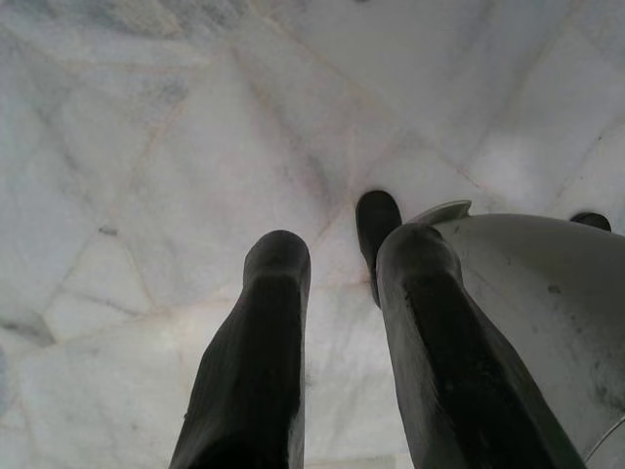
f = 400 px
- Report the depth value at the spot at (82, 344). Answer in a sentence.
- It's 67.5 centimeters away.
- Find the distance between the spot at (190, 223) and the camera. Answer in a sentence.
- The depth is 62.4 centimeters.
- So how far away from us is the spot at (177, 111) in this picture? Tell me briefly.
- Roughly 59.8 centimeters from the viewpoint.
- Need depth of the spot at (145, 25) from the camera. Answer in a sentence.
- I'd say 58.4 centimeters.
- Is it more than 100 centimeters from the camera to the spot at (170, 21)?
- no
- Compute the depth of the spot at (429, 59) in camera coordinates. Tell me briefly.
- Roughly 56.4 centimeters from the viewpoint.
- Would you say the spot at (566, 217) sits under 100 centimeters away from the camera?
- yes
